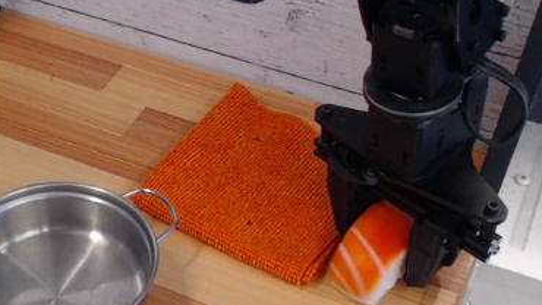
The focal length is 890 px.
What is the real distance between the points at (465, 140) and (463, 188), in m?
0.027
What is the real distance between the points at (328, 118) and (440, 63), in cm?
8.6
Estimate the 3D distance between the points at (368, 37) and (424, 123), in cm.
4.2
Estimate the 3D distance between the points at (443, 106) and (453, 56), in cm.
2.0
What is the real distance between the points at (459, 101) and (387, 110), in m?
0.037
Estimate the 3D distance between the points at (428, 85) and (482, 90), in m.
0.047
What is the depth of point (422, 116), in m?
0.357
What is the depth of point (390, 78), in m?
0.361
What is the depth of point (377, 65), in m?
0.361
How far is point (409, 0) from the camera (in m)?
0.350
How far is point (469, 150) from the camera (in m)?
0.398
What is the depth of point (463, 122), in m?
0.388
